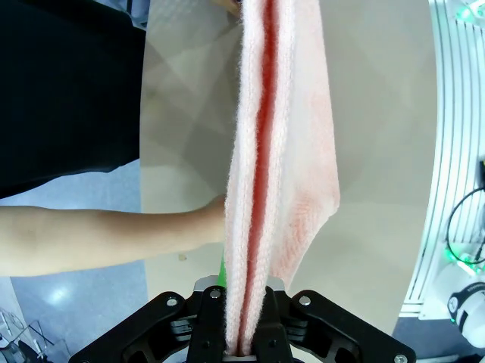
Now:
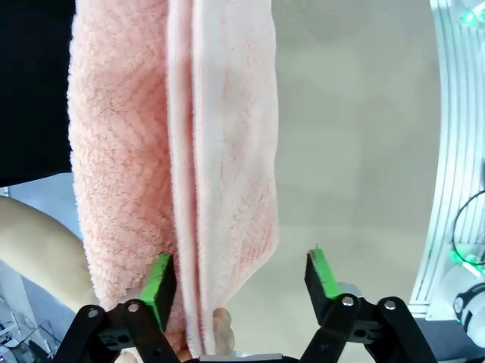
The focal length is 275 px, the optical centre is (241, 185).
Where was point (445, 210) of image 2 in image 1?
[440, 209]
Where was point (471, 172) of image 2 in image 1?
[466, 170]
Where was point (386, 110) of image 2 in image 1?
[381, 105]
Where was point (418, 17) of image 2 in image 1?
[415, 12]
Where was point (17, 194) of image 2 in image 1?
hidden
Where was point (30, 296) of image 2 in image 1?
[19, 295]
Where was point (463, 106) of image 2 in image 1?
[458, 103]
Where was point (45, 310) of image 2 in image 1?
[34, 309]
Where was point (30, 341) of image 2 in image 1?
[20, 341]
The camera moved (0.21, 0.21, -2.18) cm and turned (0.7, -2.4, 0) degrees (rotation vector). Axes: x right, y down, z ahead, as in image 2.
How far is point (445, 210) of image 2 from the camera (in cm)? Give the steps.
Match in image 1: (440, 209)
Lens distortion: too large to triangulate
Estimated depth: about 56.4 cm
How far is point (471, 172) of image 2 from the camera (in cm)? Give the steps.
Match in image 1: (466, 170)
Lens distortion: too large to triangulate
Estimated depth: about 53.0 cm
